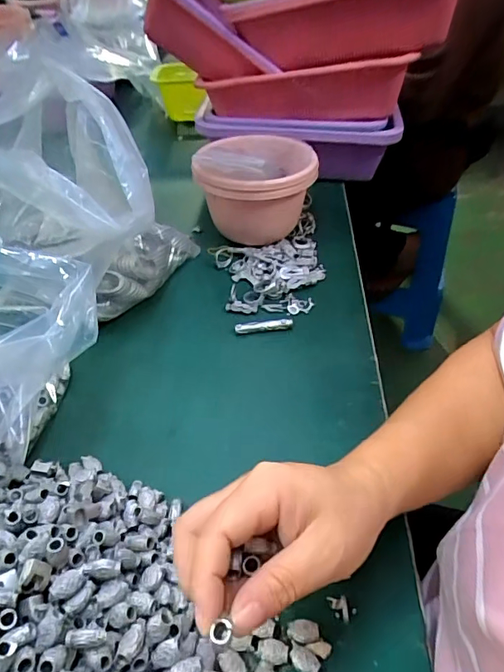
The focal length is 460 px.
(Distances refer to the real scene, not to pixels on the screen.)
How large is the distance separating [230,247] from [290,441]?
0.873 feet

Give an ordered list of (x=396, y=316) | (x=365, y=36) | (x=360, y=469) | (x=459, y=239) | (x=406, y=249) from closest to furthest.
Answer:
(x=360, y=469) < (x=365, y=36) < (x=406, y=249) < (x=396, y=316) < (x=459, y=239)

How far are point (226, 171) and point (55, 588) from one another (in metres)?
0.401

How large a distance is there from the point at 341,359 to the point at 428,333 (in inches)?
39.64

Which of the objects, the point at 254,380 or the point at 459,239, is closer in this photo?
the point at 254,380

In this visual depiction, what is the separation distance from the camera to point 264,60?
0.541m

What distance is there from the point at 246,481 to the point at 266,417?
186mm

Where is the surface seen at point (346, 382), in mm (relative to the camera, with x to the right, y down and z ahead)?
(90, 45, 443)

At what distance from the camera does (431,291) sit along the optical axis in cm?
129.7

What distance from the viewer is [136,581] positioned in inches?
11.61

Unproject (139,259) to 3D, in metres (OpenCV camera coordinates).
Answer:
(-0.119, -0.081, 0.488)

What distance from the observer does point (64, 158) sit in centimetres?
49.0

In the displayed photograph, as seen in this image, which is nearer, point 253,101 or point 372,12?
point 372,12

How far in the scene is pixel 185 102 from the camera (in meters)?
0.762

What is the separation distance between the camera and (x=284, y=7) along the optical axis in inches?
18.91

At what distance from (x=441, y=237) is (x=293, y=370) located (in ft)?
3.012

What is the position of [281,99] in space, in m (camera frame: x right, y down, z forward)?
(0.038, -0.308, 0.600)

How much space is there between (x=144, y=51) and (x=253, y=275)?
608 millimetres

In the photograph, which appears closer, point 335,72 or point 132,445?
point 132,445

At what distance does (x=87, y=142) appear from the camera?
414 millimetres

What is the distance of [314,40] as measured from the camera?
0.501 metres

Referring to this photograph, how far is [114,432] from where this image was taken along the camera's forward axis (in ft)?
1.310

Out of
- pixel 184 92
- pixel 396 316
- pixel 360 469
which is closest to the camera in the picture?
pixel 360 469
